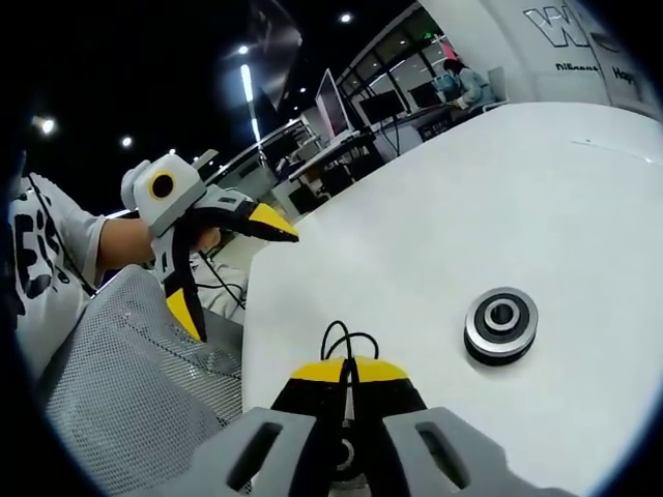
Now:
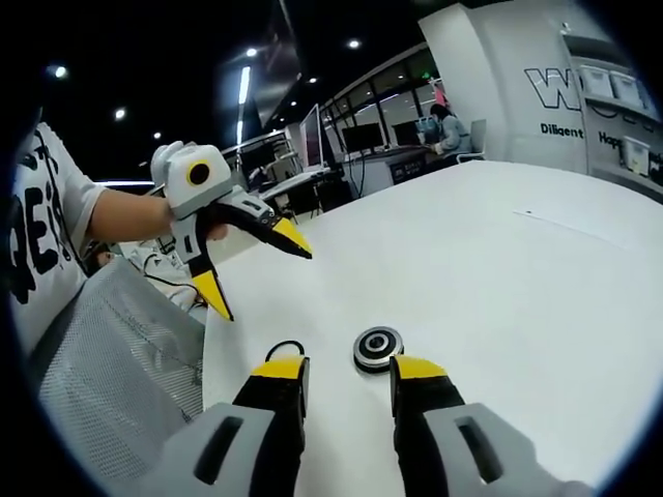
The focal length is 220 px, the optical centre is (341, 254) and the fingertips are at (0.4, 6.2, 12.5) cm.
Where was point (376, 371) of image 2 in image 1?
[505, 360]
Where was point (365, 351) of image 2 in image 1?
[484, 330]
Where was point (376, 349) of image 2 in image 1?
[503, 326]
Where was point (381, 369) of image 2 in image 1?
[510, 357]
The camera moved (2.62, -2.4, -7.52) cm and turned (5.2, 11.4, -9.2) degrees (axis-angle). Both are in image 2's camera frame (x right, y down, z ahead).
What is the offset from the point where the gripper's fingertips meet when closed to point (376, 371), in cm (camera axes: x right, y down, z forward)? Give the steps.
In image 1: (505, 360)
Lens distortion: too large to triangulate
Estimated depth ≈ 15.8 cm
Right of the camera ≈ 2.8 cm
Down from the camera ≈ 9.4 cm
From the fingertips = (right, down, depth) − fingertips = (2.8, 9.4, 15.8) − (0.4, 6.2, 12.5) = (2.4, 3.2, 3.3) cm
Would closing now pinch that exact spot? no
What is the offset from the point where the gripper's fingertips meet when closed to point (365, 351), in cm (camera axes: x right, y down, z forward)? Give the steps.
In image 1: (484, 330)
Lens distortion: too large to triangulate
Estimated depth ≈ 16.8 cm
Right of the camera ≈ 2.0 cm
Down from the camera ≈ 8.0 cm
From the fingertips = (right, down, depth) − fingertips = (2.0, 8.0, 16.8) − (0.4, 6.2, 12.5) = (1.6, 1.8, 4.3) cm
Would closing now pinch that exact spot? no
